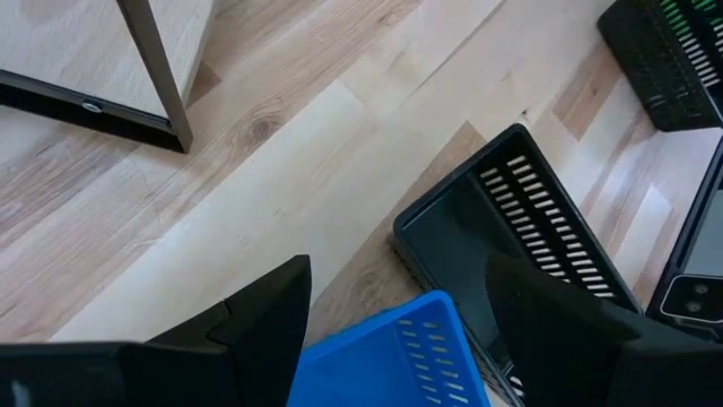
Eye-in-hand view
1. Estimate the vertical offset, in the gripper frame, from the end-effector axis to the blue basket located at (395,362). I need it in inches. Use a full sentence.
The gripper's vertical error to the blue basket located at (395,362), expressed in its own frame, is 4 in down.
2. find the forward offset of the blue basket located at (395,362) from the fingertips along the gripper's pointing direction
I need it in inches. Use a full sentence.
The forward distance from the fingertips along the gripper's axis to the blue basket located at (395,362) is 3 in.
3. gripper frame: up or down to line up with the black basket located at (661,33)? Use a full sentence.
For pointing at the black basket located at (661,33), the required vertical shift in the gripper frame is up.
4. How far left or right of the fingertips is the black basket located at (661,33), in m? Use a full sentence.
The horizontal offset in the image from the tool tip to the black basket located at (661,33) is 0.24 m to the right.
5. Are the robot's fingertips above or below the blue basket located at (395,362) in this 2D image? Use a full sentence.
The robot's fingertips appear above the blue basket located at (395,362) in the 2D image.
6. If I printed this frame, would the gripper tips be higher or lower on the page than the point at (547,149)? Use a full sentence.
In the frame, the gripper tips appear lower than the point at (547,149).
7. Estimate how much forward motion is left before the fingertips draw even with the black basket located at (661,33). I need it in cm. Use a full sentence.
The remaining forward travel before the fingers are even with the black basket located at (661,33) is 25 cm.
